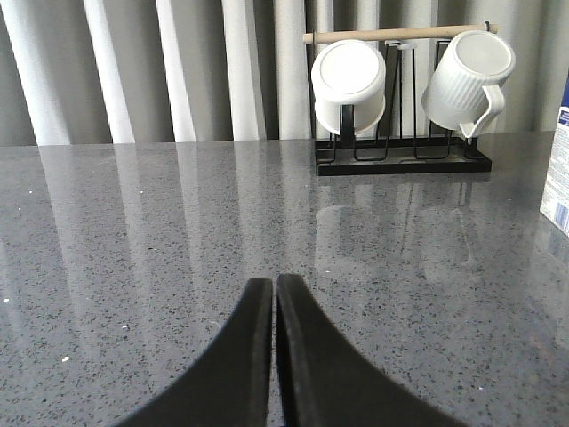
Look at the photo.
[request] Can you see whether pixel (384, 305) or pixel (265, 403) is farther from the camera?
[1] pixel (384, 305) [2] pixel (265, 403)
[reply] 1
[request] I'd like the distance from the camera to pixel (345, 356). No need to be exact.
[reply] 3 in
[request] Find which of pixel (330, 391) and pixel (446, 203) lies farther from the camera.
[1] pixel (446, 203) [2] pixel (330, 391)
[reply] 1
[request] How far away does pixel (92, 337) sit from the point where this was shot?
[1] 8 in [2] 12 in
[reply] 2
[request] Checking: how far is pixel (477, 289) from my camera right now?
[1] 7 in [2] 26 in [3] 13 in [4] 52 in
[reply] 3
